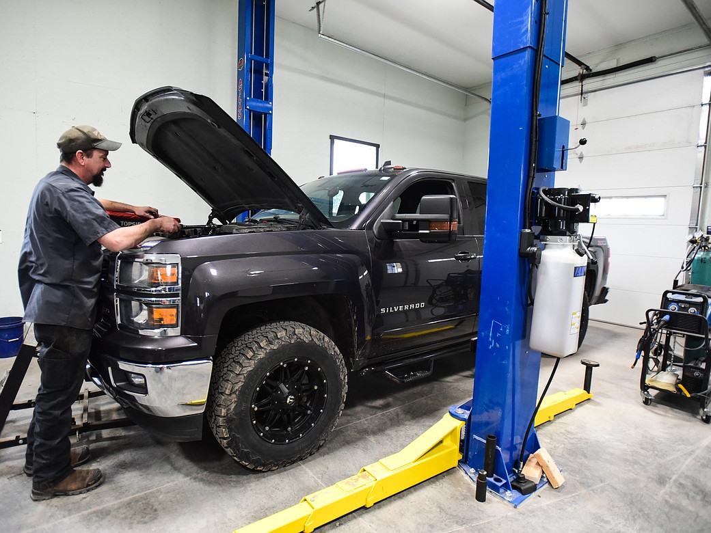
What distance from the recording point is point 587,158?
23.5 feet

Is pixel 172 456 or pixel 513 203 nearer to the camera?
pixel 513 203

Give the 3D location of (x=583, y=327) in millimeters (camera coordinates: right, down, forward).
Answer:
(2441, 655, 4517)

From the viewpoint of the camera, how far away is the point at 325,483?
2.17 meters

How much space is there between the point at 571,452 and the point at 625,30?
22.3 feet

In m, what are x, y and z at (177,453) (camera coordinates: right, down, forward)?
(-1.04, 1.09, 2.40)

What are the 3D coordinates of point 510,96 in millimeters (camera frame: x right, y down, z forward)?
(715, -790, 1939)

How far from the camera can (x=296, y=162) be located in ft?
21.8

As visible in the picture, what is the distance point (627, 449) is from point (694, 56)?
629 centimetres

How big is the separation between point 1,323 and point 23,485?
2.98 m

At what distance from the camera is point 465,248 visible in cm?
319

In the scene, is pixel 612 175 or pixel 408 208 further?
pixel 612 175

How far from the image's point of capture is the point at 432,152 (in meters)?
9.17

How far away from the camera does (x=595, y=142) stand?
278 inches

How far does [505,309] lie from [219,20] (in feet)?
18.3

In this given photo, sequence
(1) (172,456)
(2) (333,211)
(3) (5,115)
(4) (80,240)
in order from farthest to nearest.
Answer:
(3) (5,115)
(2) (333,211)
(1) (172,456)
(4) (80,240)

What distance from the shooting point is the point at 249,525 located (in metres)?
1.65

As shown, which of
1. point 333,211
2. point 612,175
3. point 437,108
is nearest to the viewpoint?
point 333,211

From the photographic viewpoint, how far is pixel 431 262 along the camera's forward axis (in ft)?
9.52

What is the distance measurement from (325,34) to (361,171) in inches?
178

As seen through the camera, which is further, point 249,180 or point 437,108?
point 437,108

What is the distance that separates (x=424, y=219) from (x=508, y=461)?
134 centimetres

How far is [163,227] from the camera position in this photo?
6.52ft
